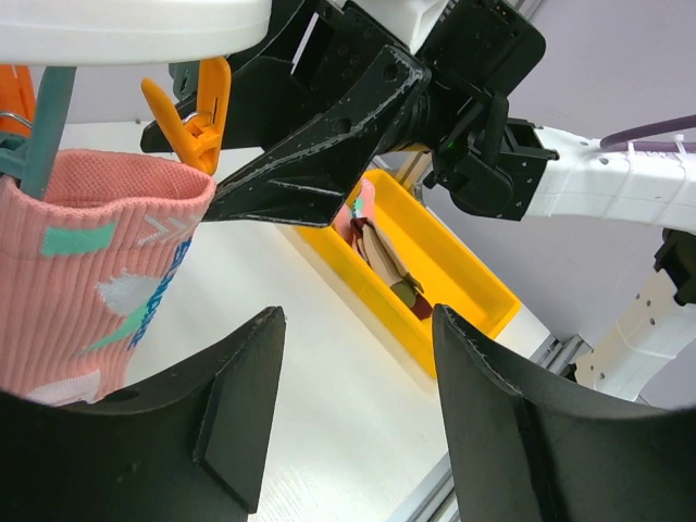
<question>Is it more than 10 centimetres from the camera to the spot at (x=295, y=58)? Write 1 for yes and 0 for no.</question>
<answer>1</answer>
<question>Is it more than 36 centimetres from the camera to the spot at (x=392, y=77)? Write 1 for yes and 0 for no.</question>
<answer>0</answer>
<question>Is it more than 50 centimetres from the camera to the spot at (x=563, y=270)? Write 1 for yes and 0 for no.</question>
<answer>1</answer>
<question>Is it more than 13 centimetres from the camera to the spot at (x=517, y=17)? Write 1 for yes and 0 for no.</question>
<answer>1</answer>
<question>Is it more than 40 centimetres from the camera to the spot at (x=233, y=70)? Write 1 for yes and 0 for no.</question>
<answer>0</answer>
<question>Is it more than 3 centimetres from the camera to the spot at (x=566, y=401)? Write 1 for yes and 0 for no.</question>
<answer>1</answer>
